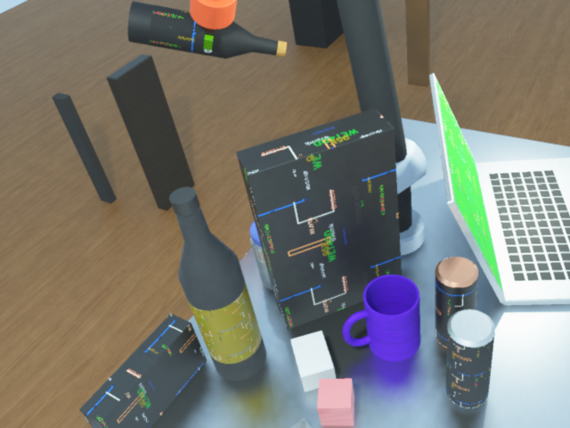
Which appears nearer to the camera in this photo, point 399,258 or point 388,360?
point 388,360

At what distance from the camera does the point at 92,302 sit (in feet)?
7.15

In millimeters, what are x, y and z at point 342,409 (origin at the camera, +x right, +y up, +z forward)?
(70, -239, 708)

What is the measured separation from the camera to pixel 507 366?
29.71 inches

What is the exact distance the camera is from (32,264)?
7.891 ft

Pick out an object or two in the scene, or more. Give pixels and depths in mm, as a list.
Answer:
- can (469,358): 650 mm
- bottle (217,293): 701 mm
- mug (386,329): 749 mm

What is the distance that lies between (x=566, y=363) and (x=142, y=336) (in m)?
1.55

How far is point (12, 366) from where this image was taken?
2010 millimetres

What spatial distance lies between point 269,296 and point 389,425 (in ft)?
0.94

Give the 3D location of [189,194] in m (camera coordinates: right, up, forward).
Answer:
(-0.106, 0.021, 0.648)

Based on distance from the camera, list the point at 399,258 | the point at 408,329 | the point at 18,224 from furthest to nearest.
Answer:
1. the point at 18,224
2. the point at 399,258
3. the point at 408,329

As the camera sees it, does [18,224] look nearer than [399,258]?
No

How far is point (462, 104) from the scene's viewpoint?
2.79 m

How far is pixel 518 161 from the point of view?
1054 mm

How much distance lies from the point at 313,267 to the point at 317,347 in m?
0.11

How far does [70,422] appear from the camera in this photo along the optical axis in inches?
70.85

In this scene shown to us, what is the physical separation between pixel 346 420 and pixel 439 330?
0.17m

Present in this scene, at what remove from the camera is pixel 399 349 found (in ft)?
2.54
